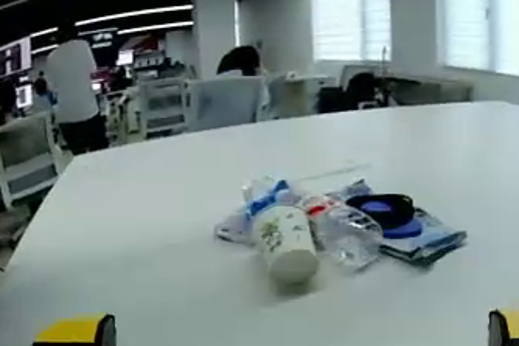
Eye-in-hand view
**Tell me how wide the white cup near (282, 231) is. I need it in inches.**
2.2 in.

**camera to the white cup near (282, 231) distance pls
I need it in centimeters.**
35.2 cm.

